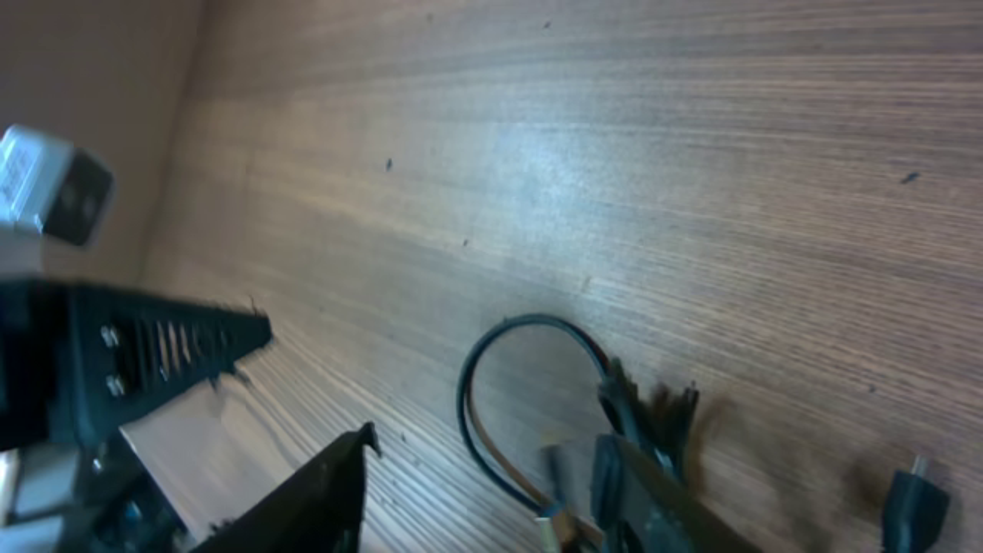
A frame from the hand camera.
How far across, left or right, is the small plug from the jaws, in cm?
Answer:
Right by 17.5 cm
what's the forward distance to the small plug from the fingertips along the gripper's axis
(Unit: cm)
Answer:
7.4 cm
